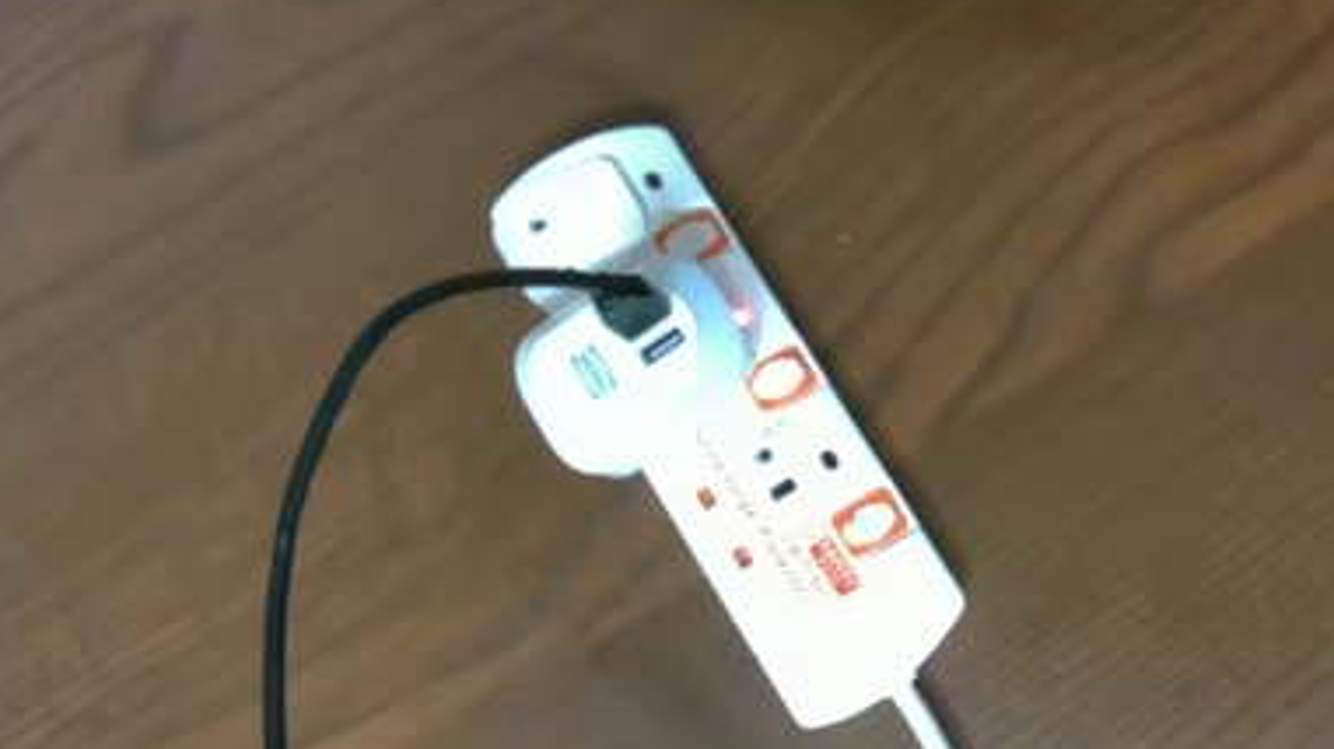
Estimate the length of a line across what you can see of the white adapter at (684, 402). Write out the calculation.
Actual size ≈ 20.4 cm
Edges: (534, 169), (877, 702)
Apparent size = √((877 − 534)² + (702 − 169)²) = 634 px
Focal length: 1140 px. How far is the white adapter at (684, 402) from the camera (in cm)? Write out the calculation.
Depth = focal length × actual size ÷ apparent size = 1140 × 20.4 ÷ 634 = 36.7 cm
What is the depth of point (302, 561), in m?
0.414
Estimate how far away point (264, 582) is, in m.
0.417
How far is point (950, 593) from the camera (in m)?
0.356
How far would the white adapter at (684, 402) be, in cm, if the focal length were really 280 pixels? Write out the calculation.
Depth = focal length × actual size ÷ apparent size = 280 × 20.4 ÷ 634 = 9.0 cm
